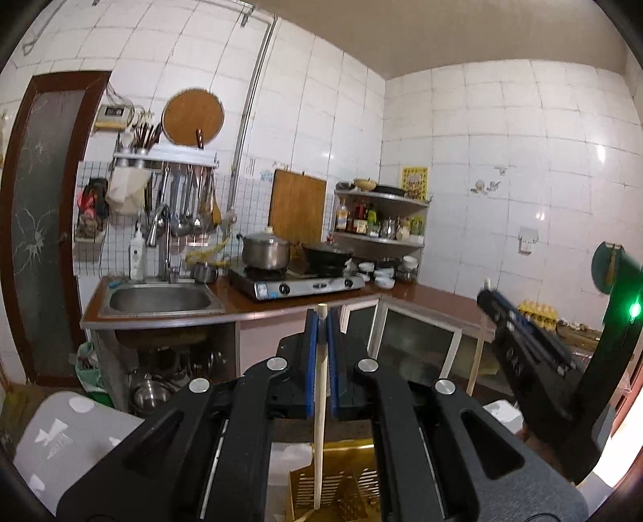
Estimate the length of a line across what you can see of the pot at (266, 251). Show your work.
Real size: about 24.8 cm
Opposite edges: (242, 255), (290, 244)
Size in pixels = sqrt((290 - 242)^2 + (255 - 244)^2) = 49 px
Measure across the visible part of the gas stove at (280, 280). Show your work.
Real size: about 76.2 cm
Opposite edges: (229, 280), (364, 282)
Size in pixels = sqrt((364 - 229)^2 + (282 - 280)^2) = 135 px
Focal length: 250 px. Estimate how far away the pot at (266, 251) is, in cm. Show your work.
Depth = focal length * real size / size in pixels = 250 * 24.8 / 49 = 126.5 cm
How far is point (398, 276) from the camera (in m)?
1.892
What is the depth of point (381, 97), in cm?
206.8
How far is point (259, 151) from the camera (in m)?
1.427
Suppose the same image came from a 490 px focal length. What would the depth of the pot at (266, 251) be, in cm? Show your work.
Depth = focal length * real size / size in pixels = 490 * 24.8 / 49 = 248.0 cm
